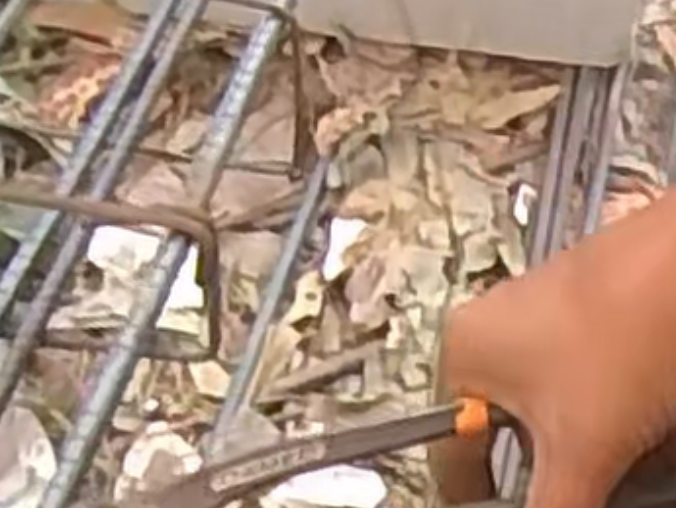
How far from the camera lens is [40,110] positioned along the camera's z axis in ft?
3.291

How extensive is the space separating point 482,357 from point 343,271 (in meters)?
0.489

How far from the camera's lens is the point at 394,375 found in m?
0.823

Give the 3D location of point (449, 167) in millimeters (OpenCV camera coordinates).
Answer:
(78, -60, 966)

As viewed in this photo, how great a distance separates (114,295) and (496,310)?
496mm

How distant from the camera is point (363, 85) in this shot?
99.4cm

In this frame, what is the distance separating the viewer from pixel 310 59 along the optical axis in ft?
3.437

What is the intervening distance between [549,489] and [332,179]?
1.840 ft

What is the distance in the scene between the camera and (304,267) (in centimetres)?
91.8

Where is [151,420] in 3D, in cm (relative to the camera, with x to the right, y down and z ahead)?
(-10.8, 9.7, 82.5)

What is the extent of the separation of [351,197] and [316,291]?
0.088 m

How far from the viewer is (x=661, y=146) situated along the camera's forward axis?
99.6cm

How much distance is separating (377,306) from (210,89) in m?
0.251

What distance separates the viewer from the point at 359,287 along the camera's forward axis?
89.0 centimetres

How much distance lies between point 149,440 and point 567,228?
0.315 meters

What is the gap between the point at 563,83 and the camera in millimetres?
1012

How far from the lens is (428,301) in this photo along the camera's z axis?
2.863 feet

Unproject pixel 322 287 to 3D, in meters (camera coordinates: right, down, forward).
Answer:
(-0.010, 0.021, 0.887)
